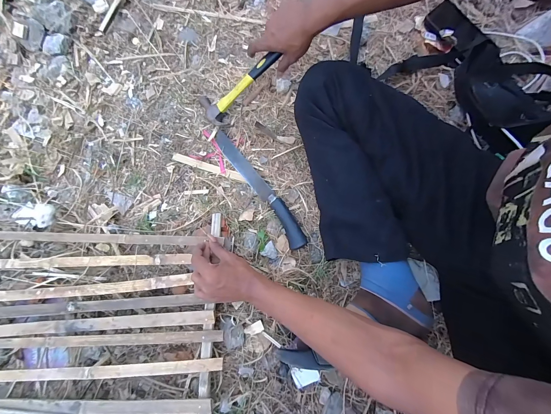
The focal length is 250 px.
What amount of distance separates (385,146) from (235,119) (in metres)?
0.311

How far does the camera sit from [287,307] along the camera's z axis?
1.176ft

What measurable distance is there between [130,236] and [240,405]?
0.362 metres

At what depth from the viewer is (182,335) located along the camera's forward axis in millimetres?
430

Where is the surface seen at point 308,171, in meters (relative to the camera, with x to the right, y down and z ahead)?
(0.067, -0.072, 0.511)

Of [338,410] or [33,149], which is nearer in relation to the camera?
[338,410]

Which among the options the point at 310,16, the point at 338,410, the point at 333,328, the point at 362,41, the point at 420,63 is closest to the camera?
the point at 333,328

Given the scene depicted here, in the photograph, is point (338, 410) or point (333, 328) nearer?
point (333, 328)

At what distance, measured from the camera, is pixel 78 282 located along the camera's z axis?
0.475 metres

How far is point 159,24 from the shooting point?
2.007 ft

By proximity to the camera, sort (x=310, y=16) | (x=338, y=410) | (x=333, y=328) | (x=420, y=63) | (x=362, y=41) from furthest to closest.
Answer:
(x=362, y=41) > (x=420, y=63) > (x=338, y=410) > (x=310, y=16) > (x=333, y=328)

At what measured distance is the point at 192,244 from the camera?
1.524ft

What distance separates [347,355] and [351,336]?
2.1 cm

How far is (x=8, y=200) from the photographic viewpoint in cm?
51.9

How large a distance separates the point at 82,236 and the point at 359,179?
0.531 metres

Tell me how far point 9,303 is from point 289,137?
63.3 cm

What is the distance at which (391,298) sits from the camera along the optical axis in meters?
0.410

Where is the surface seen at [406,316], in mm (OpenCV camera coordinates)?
(211, 177, 400)

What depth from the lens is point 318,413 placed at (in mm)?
447

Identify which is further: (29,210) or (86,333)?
(29,210)

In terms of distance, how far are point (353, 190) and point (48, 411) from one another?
63.8 centimetres

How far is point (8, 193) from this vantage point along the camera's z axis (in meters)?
0.518

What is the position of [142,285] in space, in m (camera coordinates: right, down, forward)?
(-0.243, 0.142, 0.450)
